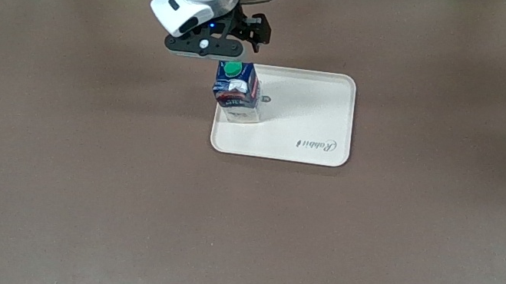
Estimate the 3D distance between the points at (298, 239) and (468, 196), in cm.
37.0
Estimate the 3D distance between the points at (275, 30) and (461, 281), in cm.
69.1
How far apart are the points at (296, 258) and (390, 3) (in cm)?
65.0
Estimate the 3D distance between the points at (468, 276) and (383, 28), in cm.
58.7
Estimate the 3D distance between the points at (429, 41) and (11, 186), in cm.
99.7
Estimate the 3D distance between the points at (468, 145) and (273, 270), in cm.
49.8
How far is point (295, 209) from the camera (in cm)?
106.4
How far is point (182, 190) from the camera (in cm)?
108.4
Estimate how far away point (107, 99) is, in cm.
116.4
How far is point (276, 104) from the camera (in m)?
1.146
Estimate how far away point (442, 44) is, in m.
1.192
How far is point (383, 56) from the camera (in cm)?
118.9
